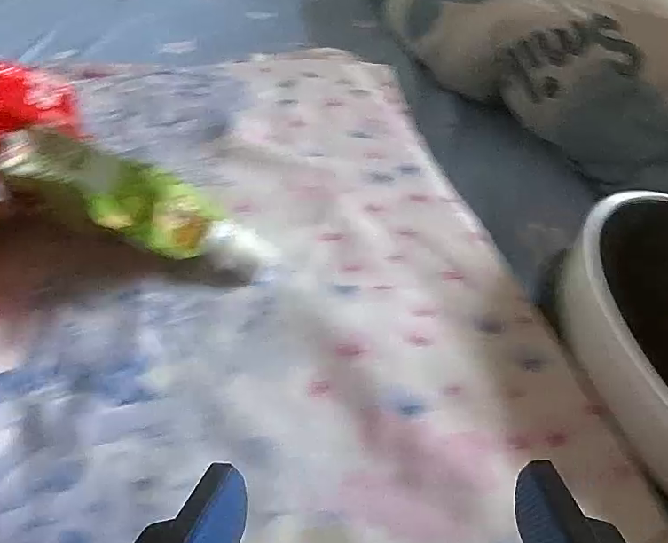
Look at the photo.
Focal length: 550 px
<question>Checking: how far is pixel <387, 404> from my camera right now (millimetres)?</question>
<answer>It's 179 millimetres away.</answer>
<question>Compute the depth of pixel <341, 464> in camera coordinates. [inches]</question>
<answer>Depth: 6.4 inches.</answer>
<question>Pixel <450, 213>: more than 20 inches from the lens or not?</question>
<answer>Nope</answer>
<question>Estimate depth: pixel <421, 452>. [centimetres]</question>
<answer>Close to 16.7 centimetres.</answer>
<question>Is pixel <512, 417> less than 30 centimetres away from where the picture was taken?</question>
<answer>Yep</answer>
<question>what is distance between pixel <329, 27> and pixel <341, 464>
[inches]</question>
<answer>Somewhere around 25.8 inches.</answer>
